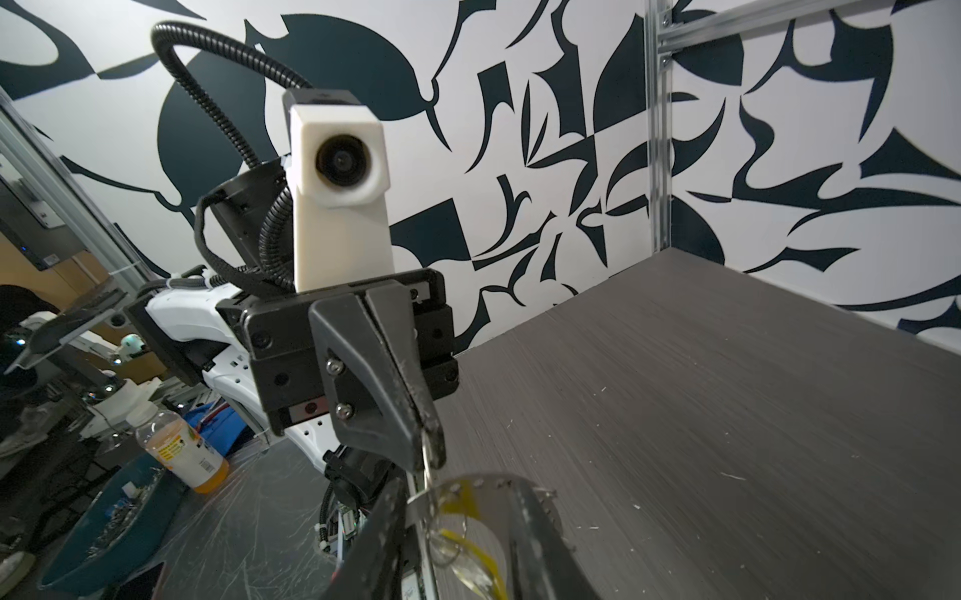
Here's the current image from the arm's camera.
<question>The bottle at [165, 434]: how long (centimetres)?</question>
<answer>20.2 centimetres</answer>
